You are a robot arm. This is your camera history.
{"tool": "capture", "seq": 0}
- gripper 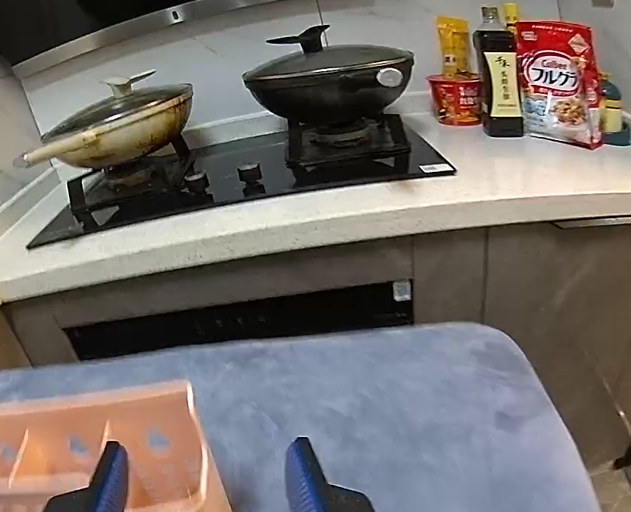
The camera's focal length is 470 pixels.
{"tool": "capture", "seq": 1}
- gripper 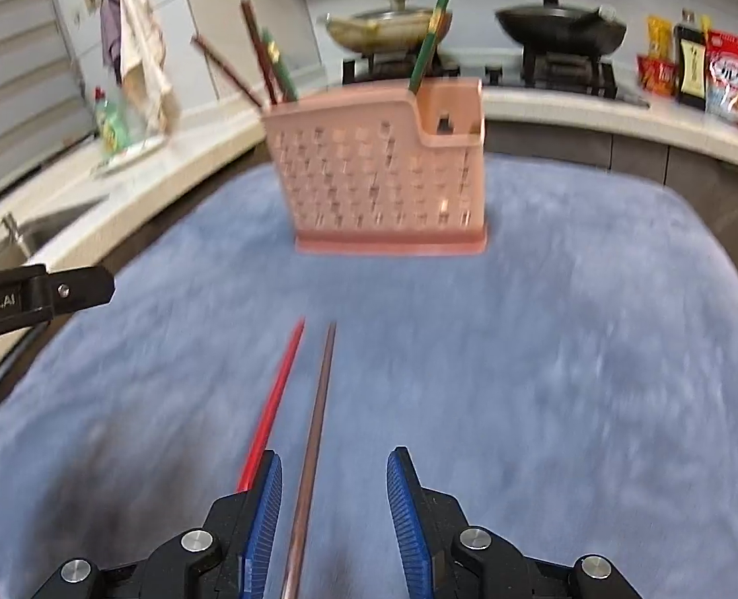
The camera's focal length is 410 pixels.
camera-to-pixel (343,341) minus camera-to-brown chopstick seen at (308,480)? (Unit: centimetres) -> about 8.5 cm
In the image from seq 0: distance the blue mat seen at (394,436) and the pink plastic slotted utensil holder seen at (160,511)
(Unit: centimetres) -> about 22.2 cm
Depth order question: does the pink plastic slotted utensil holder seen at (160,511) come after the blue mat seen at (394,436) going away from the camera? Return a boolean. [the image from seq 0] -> false
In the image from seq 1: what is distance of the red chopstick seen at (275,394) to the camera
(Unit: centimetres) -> about 25.5 cm
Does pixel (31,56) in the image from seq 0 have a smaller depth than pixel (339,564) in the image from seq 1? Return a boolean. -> false
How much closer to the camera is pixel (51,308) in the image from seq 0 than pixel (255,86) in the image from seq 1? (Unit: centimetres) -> 25.3 cm
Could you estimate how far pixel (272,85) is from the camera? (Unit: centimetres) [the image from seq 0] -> about 77.1 cm
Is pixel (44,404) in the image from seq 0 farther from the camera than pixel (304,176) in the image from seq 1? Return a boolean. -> false
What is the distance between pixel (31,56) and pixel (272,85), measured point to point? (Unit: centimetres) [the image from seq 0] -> about 66.4 cm
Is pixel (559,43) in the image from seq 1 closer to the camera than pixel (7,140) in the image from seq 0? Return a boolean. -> true
